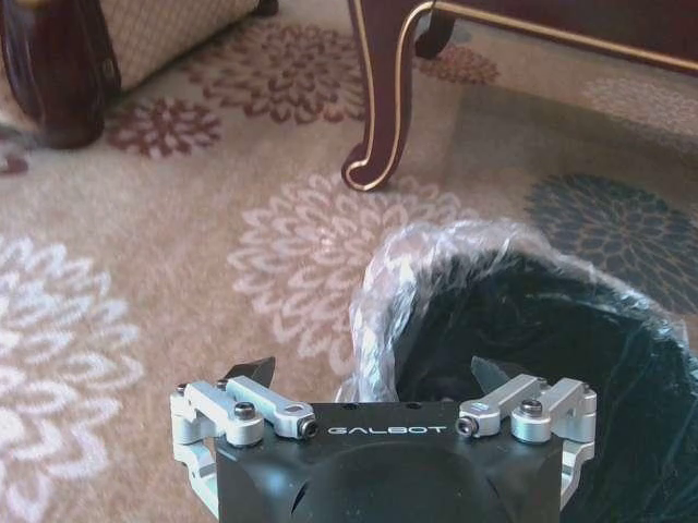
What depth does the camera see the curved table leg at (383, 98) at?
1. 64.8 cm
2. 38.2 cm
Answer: 1. 64.8 cm
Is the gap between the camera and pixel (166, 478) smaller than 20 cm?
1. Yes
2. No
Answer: 2. No
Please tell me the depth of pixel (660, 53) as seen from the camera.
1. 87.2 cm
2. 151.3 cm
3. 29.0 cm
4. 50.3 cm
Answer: 4. 50.3 cm
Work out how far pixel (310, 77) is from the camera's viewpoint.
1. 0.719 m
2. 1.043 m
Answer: 2. 1.043 m
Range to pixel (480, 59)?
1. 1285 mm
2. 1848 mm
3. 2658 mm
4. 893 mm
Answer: 1. 1285 mm
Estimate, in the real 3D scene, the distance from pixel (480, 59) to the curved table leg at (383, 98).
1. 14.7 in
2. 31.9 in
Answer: 2. 31.9 in
